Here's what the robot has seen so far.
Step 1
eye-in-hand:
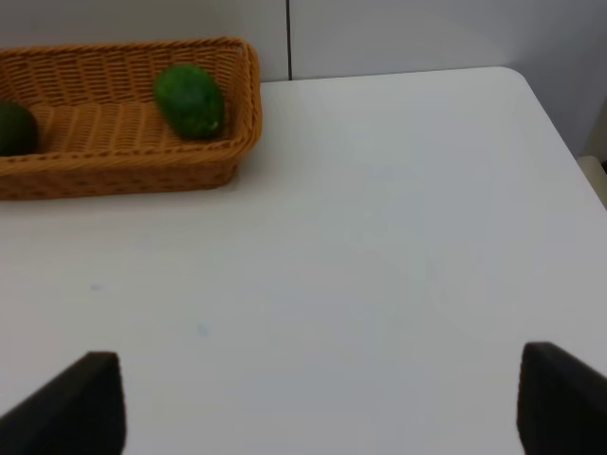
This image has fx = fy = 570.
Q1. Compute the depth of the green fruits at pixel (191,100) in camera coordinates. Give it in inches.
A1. 22.0 inches

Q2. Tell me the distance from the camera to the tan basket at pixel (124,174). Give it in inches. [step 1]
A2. 20.2 inches

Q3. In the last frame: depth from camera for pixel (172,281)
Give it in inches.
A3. 18.6 inches

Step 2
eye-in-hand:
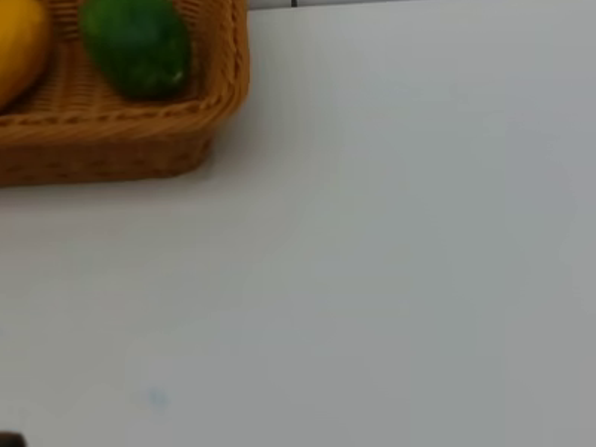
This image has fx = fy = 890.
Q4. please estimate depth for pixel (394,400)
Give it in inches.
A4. 16.9 inches

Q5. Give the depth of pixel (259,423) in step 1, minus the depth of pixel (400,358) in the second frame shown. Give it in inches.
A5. -2.5 inches

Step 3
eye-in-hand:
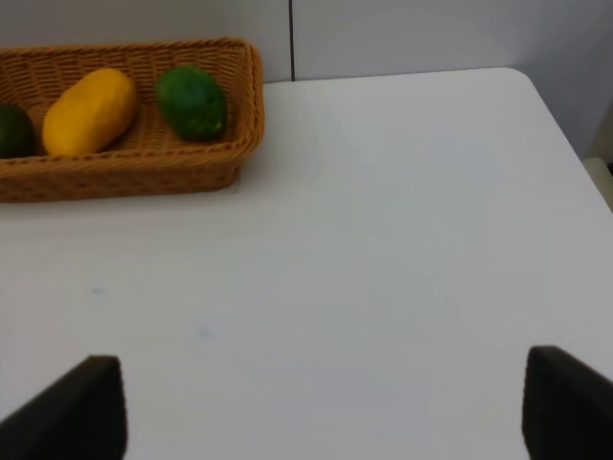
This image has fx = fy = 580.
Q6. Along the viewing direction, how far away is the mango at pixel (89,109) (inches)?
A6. 21.8 inches

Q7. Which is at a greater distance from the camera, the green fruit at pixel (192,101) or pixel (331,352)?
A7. The green fruit at pixel (192,101)

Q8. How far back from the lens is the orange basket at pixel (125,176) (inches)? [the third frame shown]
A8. 20.2 inches

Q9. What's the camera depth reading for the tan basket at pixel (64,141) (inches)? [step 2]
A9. 19.5 inches

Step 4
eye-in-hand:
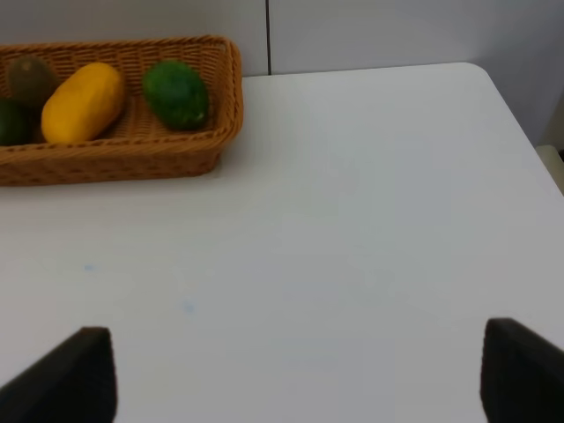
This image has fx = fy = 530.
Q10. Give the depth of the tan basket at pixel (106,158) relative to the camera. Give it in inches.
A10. 19.5 inches

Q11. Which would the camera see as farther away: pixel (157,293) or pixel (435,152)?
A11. Pixel (435,152)

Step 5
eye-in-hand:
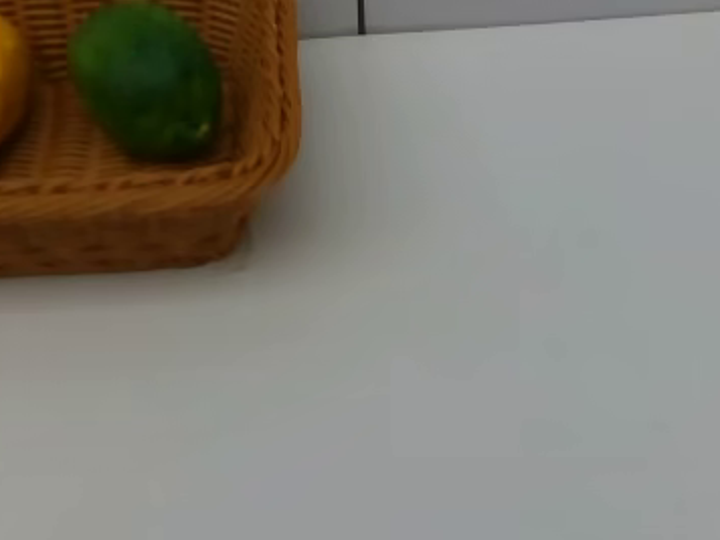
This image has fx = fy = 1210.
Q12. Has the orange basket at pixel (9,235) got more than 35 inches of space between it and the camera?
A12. No

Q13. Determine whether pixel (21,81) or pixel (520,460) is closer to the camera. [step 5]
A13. Pixel (520,460)

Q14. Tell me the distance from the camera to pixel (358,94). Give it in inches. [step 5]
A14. 25.7 inches

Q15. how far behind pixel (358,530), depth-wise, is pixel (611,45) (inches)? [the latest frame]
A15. 9.3 inches

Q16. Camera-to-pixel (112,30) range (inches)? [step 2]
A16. 22.3 inches

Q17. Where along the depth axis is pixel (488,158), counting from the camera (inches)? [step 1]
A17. 22.6 inches

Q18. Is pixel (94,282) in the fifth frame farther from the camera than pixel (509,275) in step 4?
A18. Yes

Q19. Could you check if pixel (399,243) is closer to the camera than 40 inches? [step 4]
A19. Yes

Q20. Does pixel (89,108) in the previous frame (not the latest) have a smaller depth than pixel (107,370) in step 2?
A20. No

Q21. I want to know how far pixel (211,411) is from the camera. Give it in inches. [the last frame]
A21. 19.2 inches

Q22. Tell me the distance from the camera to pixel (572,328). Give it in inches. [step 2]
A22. 18.1 inches

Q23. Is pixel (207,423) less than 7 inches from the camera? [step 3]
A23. No

